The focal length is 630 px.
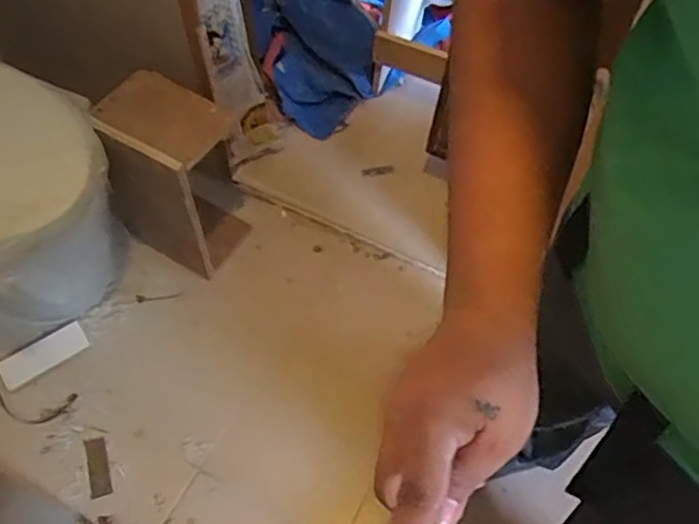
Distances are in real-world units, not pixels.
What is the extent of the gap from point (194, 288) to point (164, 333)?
129 mm

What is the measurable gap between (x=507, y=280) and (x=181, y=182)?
0.860 meters

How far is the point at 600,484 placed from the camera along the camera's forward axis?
0.605 m

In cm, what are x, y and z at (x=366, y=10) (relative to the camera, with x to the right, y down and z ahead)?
(5.0, -73.5, 185.1)

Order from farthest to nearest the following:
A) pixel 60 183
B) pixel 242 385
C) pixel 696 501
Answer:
1. pixel 242 385
2. pixel 60 183
3. pixel 696 501

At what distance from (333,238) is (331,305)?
0.532ft

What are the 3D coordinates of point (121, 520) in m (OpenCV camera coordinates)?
(-0.425, 0.483, 1.156)

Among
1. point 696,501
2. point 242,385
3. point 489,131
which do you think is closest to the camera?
point 489,131

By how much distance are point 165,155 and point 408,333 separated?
63.0 cm

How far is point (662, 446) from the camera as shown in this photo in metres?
0.506

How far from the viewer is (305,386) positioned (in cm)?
132.4

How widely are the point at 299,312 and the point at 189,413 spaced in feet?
1.049

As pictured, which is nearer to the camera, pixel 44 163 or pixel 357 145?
pixel 44 163

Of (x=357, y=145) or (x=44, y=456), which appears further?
(x=357, y=145)

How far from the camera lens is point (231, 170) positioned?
60.23 inches

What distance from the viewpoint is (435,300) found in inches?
55.35

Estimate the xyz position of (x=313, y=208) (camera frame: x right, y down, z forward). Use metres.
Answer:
(-0.086, -0.129, 1.517)

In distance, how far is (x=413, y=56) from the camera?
5.256ft

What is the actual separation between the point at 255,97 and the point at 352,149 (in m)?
0.306

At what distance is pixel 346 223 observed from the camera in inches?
58.61

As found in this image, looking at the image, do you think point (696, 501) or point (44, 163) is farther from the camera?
point (44, 163)

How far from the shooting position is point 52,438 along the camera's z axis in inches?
48.39

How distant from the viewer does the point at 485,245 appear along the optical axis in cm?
37.1
